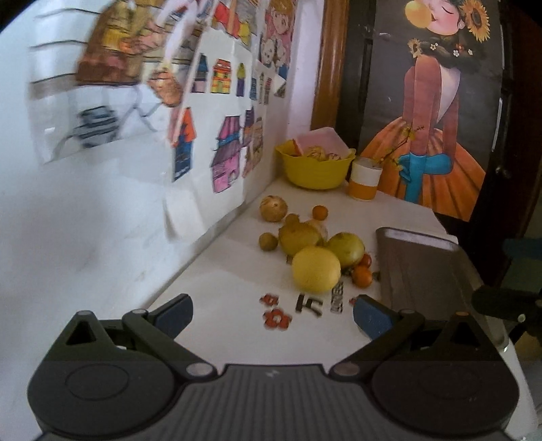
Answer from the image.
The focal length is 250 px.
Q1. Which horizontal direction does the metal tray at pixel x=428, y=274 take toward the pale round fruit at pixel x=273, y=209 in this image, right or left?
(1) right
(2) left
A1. 2

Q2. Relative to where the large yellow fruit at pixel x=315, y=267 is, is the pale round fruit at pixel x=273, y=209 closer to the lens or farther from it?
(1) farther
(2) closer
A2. 1

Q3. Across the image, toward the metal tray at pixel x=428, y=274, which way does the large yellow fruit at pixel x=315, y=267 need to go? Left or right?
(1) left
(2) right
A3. 2

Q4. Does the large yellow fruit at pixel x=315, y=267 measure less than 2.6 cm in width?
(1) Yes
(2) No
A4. 2

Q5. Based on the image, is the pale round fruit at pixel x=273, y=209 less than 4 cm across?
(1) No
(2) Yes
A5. 1

